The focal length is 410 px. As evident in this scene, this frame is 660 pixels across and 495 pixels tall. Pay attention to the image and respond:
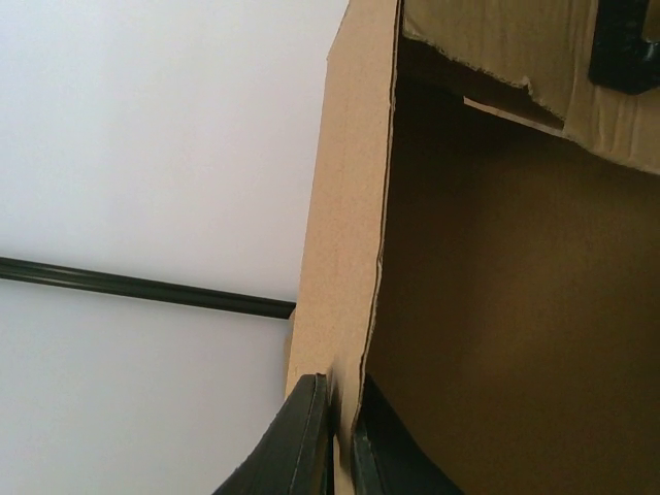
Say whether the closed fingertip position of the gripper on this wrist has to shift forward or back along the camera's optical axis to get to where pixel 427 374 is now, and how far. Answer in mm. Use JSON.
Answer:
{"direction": "forward", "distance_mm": 58}

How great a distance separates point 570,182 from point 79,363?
75.9cm

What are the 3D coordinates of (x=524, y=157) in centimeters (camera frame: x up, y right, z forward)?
(4.1, 8.2, 17.4)

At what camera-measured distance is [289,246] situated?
2.603ft

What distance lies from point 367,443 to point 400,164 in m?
0.12

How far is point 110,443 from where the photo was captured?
60.1 centimetres

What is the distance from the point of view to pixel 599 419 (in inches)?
6.87

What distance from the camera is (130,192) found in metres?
0.68

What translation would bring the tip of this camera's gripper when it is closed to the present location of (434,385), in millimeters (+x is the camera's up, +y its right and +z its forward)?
(-16, 38, 58)

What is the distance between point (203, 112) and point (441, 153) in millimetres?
526

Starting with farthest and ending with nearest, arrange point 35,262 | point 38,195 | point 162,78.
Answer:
1. point 35,262
2. point 38,195
3. point 162,78

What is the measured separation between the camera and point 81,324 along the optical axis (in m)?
0.72

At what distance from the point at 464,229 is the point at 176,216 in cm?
64.7

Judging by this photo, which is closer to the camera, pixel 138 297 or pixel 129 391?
pixel 129 391

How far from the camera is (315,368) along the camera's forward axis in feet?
0.34

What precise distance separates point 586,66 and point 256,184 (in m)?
0.61

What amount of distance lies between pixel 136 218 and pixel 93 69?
0.829 ft

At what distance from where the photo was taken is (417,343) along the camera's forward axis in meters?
0.15

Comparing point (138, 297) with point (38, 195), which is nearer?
point (38, 195)

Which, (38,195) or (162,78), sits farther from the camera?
(38,195)

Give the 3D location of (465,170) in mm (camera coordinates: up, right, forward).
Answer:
(34, 55, 168)

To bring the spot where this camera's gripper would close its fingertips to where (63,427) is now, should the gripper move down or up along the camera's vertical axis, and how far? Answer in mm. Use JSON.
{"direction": "down", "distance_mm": 229}

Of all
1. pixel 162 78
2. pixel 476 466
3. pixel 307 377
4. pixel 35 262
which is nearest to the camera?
pixel 307 377

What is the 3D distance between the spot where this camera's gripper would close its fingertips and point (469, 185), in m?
0.11

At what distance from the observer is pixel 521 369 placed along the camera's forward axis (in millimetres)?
166

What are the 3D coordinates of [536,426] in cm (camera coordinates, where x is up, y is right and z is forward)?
(-7.2, 8.4, 16.5)

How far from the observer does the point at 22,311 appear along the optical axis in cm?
70.4
